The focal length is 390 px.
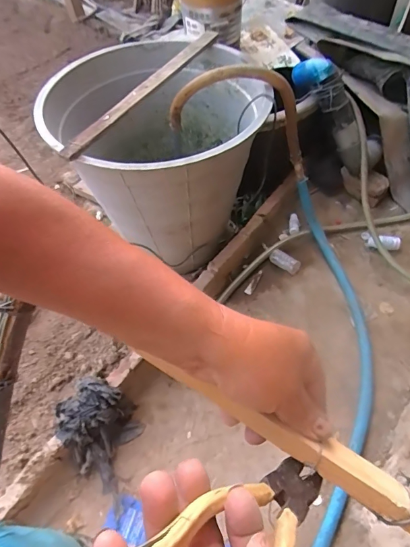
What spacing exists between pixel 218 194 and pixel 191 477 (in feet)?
4.07

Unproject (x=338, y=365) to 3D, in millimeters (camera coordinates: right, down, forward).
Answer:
(495, 340, 1466)

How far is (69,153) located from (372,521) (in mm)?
1355

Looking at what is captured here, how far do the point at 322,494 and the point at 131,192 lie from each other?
1.09m

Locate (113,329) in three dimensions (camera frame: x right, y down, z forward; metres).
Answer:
(-0.064, 0.039, 0.274)

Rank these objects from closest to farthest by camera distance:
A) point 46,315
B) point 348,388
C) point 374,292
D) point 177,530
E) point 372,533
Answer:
point 177,530, point 372,533, point 348,388, point 374,292, point 46,315

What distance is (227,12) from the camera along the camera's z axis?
1.95 meters

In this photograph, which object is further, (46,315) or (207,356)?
(46,315)

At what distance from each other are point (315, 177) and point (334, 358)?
3.280 feet

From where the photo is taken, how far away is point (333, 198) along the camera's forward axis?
6.609 ft

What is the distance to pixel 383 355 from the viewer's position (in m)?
1.49

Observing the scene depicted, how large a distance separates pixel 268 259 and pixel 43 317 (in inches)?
42.28

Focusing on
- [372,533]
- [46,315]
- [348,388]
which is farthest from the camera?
[46,315]

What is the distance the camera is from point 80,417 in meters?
1.24

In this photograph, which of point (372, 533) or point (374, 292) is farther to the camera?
point (374, 292)

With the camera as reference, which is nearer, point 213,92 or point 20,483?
point 20,483

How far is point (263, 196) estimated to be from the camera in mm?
1935

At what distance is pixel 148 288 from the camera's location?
259mm

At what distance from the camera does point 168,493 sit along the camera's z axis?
0.22m

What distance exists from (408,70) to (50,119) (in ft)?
5.72

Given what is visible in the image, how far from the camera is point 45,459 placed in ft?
3.89

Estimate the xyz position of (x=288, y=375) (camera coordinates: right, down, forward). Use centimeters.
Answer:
(5.7, 6.9, 26.9)

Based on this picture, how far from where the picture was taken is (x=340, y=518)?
1149 mm
